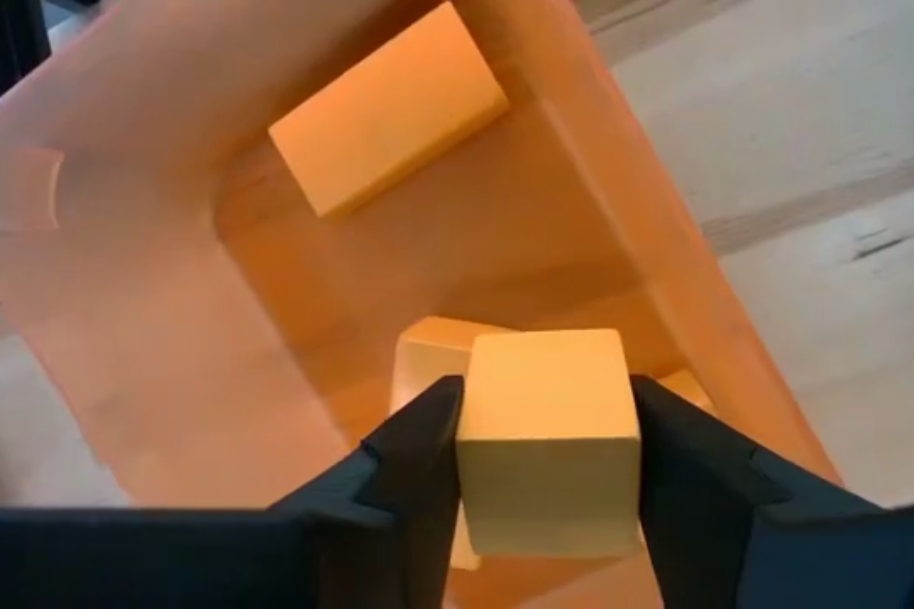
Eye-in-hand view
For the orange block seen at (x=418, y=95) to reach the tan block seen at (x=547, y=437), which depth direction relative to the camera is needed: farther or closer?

Closer.

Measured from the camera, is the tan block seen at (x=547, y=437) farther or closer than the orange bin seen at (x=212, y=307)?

Closer.

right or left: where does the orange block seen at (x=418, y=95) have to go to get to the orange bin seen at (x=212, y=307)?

Left.

